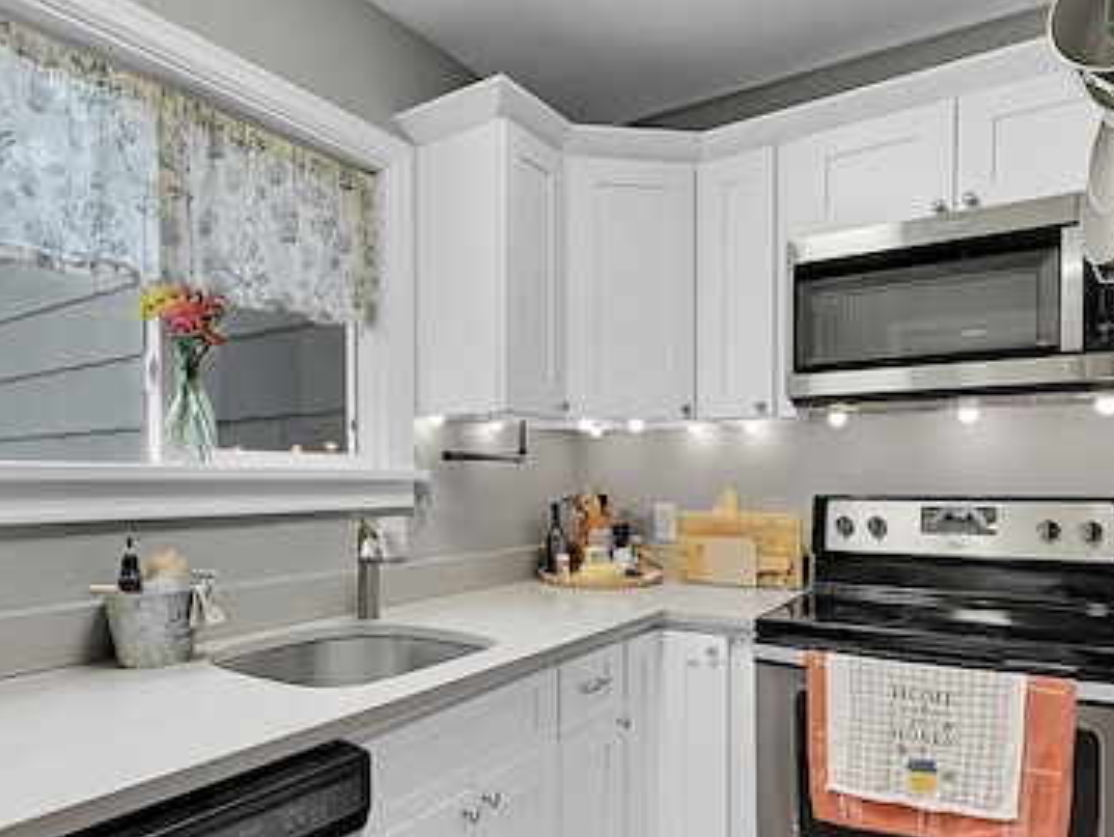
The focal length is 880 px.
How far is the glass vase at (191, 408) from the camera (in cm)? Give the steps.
Edges: (182, 365), (181, 461)
Real span ≈ 21.5 cm
Span in pixels = sqrt((182 - 181)^2 + (461 - 365)^2) = 96 px
Depth = focal length * real span / span in pixels = 880 * 21.5 / 96 = 197.1 cm
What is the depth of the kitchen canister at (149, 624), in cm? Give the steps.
Edges: (106, 629), (196, 629)
Real span ≈ 17.3 cm
Span in pixels = 196 - 106 = 90 px
Depth = focal length * real span / span in pixels = 880 * 17.3 / 90 = 169.2 cm
